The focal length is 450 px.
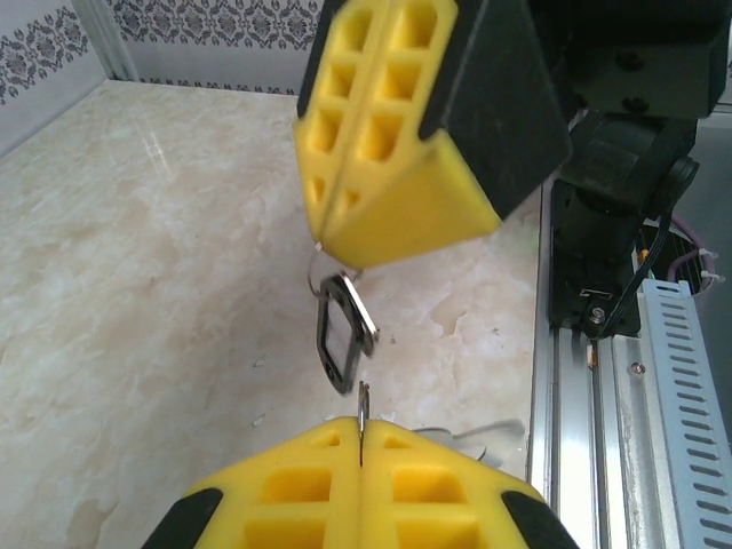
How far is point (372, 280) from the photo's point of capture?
0.424 meters

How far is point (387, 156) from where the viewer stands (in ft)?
0.337

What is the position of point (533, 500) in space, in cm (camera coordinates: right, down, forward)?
(2.5, 3.1, 6.3)

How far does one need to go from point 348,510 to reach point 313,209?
6.9 centimetres

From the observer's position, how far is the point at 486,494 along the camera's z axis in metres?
0.064

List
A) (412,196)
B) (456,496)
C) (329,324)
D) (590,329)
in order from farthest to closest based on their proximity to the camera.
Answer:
(590,329), (329,324), (412,196), (456,496)

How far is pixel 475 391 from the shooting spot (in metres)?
0.344

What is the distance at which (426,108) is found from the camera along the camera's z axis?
0.287ft

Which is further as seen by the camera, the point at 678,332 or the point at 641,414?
the point at 678,332

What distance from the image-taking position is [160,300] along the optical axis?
42.4 centimetres

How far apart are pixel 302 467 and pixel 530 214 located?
451 millimetres

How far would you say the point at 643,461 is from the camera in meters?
0.303

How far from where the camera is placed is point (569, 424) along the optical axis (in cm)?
32.3

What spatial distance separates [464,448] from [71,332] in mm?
355

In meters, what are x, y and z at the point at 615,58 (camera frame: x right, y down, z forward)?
(0.063, -0.053, 0.108)

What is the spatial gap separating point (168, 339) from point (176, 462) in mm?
113

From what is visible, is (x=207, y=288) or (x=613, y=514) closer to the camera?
(x=613, y=514)

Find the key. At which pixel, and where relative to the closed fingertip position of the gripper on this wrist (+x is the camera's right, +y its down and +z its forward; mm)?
(341,335), offset (-5, -19, 23)
